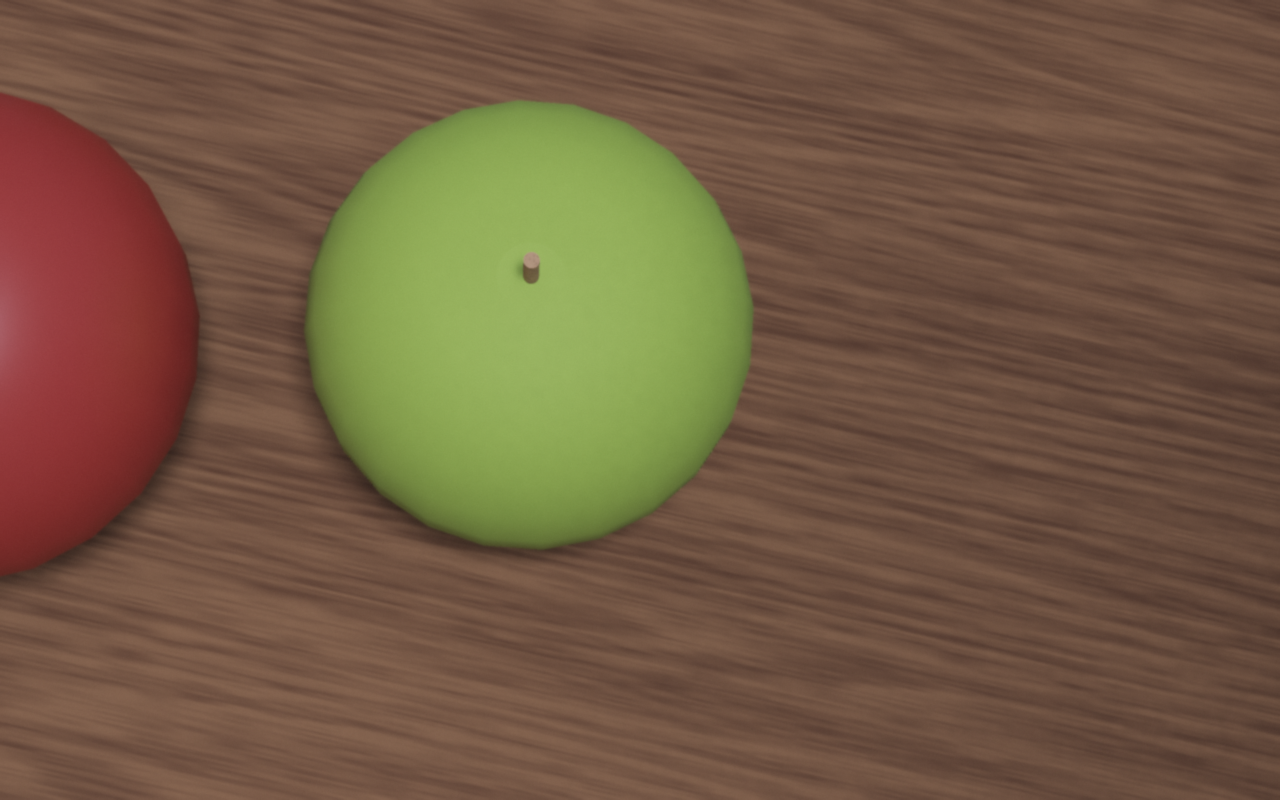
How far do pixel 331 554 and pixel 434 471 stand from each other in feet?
0.189

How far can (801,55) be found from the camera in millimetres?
462

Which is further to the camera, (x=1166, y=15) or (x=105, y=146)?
(x=1166, y=15)

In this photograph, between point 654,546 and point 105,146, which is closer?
point 105,146

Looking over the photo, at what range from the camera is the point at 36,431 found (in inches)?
14.82

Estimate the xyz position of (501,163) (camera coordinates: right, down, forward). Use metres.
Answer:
(-0.022, -0.037, 0.389)

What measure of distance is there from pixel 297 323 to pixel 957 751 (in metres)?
0.141

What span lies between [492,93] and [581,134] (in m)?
0.067

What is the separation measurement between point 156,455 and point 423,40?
102mm

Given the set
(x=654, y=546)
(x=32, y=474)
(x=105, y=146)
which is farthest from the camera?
(x=654, y=546)

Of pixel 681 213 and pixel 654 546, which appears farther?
pixel 654 546

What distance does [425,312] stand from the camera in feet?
1.253

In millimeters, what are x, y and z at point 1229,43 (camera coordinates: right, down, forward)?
(112, -67, 467)

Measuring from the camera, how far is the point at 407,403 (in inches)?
15.17

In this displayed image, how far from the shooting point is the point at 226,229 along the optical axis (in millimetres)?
451

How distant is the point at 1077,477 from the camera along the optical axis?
450 mm

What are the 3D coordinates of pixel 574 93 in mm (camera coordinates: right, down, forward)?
(-12, -57, 459)

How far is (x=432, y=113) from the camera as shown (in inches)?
17.98

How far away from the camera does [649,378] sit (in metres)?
0.385

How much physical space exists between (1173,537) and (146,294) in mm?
189

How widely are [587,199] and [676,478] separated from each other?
49 mm

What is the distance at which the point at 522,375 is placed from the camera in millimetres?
380

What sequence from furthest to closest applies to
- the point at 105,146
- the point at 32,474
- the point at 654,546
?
the point at 654,546 → the point at 105,146 → the point at 32,474
